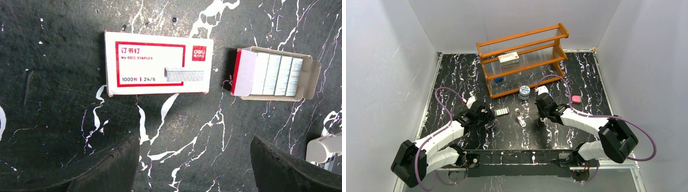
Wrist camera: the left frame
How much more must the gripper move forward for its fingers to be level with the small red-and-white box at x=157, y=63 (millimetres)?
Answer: 32 mm
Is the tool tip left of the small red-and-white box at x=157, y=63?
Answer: nope
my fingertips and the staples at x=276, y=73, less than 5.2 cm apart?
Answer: nope
